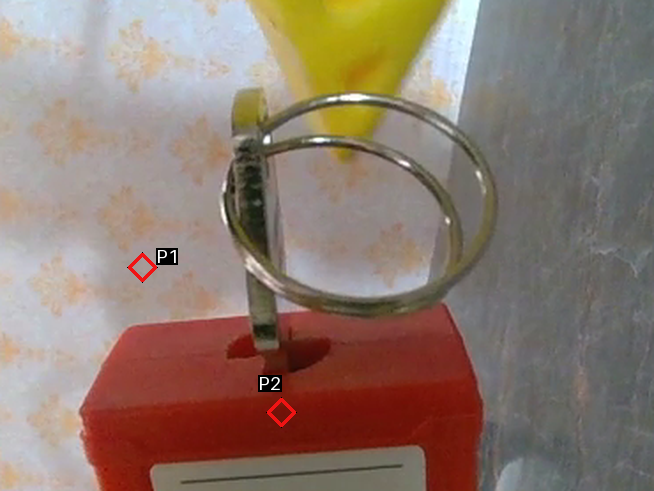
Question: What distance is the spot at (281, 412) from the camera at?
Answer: approx. 2.5 in

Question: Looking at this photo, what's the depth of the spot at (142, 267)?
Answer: approx. 25.4 in

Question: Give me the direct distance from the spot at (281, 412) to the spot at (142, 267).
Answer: approx. 23.9 in

